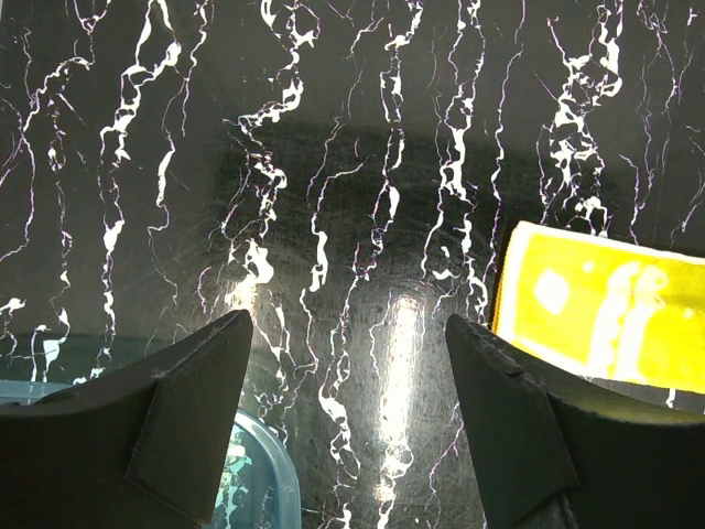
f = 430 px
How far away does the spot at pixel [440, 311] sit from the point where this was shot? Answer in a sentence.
The z-distance from the camera to the spot at pixel [440, 311] is 38.1 cm.
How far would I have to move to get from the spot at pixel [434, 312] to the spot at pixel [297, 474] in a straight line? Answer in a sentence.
Between the spot at pixel [434, 312] and the spot at pixel [297, 474], the distance is 18.7 cm.
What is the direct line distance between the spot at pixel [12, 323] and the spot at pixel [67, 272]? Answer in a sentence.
Between the spot at pixel [12, 323] and the spot at pixel [67, 272], the distance is 6.2 cm.
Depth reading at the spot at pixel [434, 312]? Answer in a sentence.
In this image, the depth of the spot at pixel [434, 312] is roughly 38.0 cm.
